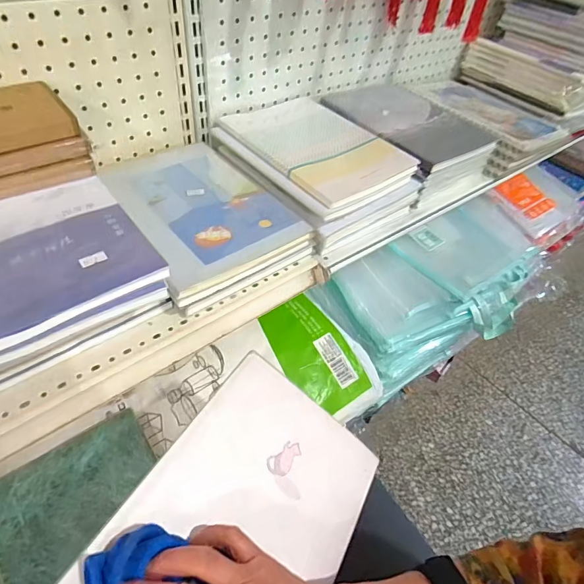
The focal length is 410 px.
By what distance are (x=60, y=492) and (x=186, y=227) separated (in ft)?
1.083

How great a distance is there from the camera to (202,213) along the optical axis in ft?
1.581

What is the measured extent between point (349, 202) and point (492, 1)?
2.369ft

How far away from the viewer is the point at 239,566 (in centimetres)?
28.1

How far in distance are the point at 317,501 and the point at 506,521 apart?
3.014ft

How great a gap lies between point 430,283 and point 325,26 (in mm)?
465

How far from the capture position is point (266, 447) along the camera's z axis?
380 millimetres

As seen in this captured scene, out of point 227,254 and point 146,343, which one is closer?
point 146,343

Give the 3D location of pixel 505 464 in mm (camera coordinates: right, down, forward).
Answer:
(593, 478, 1125)

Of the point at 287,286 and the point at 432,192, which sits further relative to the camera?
the point at 432,192

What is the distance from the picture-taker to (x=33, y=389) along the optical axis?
0.348 m

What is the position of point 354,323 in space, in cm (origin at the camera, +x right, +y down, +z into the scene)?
(10.8, 5.5, 70.2)

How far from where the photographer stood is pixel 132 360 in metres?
0.381

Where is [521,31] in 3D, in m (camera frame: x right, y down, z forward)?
(0.484, -0.550, 0.856)

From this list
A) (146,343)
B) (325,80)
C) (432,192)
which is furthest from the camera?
(325,80)

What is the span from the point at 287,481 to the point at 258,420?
60 mm

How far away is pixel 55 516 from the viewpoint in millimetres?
444

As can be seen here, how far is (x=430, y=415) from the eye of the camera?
1.210 metres

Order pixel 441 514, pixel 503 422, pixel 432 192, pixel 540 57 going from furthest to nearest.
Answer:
pixel 503 422, pixel 441 514, pixel 540 57, pixel 432 192

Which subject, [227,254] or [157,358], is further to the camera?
[227,254]

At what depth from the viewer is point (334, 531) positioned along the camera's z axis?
0.367 m

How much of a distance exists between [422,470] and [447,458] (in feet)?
0.285

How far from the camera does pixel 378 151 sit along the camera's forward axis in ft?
2.444
